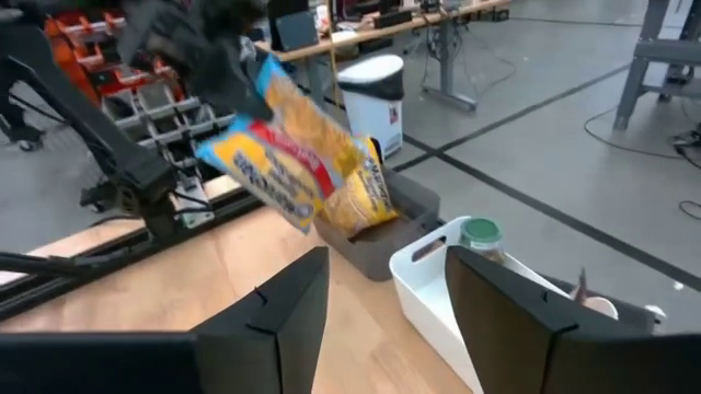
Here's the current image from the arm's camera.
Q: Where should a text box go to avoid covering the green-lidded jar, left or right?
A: left
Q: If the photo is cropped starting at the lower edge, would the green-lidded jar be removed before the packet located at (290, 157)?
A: yes
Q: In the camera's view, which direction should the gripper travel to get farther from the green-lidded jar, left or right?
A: left
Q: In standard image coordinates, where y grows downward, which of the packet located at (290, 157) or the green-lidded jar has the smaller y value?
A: the packet
